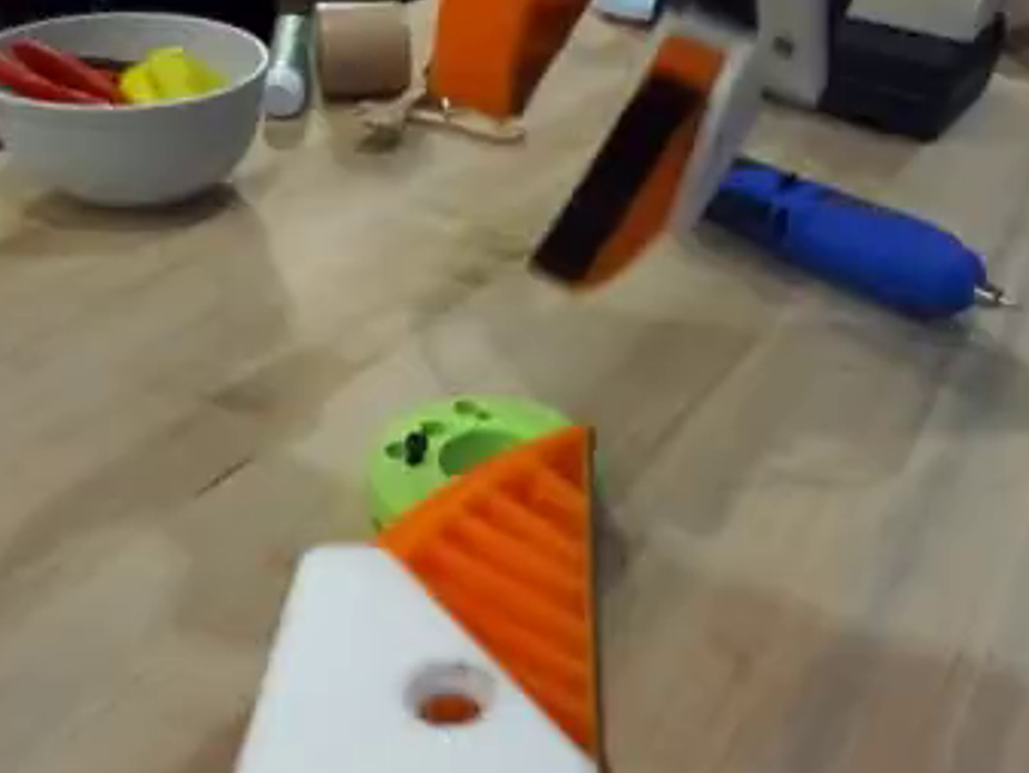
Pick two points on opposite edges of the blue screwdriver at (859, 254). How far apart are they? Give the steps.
Physical size ≈ 4.2 cm
Endpoints: (849, 286), (876, 208)
Size in the image = √((876 - 849)² + (286 - 208)²) = 83 px
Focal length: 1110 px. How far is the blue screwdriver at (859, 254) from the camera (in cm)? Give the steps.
Distance from the camera = focal length × physical size / size in the image = 1110 × 4.2 / 83 = 56.2 cm
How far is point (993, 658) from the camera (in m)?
0.389
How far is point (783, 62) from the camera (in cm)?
32.0
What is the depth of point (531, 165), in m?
0.694
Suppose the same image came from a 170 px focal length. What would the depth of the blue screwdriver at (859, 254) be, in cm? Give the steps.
Distance from the camera = focal length × physical size / size in the image = 170 × 4.2 / 83 = 8.6 cm
